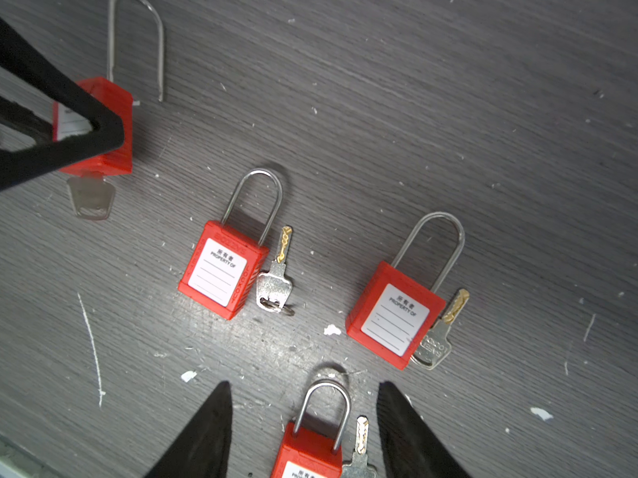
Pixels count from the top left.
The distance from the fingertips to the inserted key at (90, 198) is 164 mm.
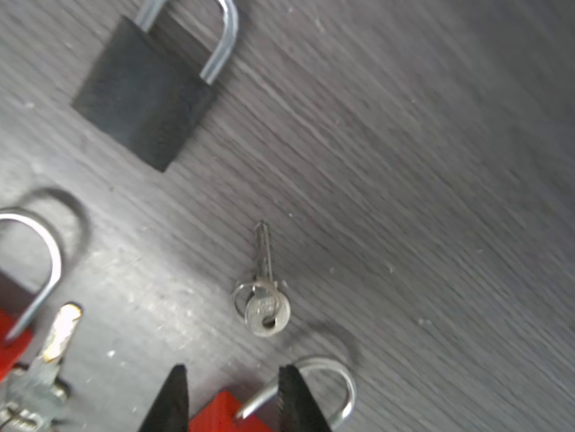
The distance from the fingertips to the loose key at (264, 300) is 35 mm.
